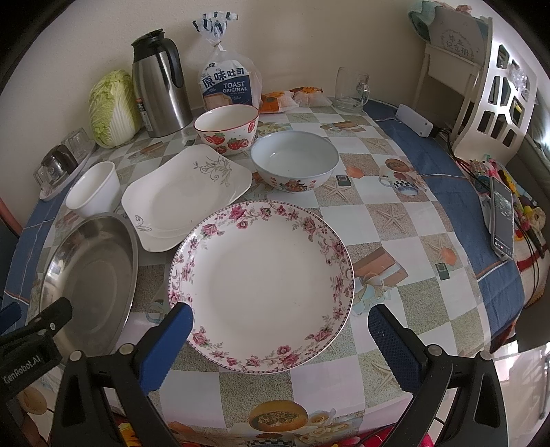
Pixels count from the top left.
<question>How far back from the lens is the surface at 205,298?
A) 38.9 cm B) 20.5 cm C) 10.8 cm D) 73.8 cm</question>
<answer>B) 20.5 cm</answer>
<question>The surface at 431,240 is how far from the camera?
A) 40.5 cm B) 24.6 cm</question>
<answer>B) 24.6 cm</answer>
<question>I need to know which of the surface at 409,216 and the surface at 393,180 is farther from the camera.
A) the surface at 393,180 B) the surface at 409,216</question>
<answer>A) the surface at 393,180</answer>
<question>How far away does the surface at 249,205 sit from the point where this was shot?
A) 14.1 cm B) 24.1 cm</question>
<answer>B) 24.1 cm</answer>
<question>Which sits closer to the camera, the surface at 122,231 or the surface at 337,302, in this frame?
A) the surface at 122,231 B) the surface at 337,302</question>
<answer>B) the surface at 337,302</answer>
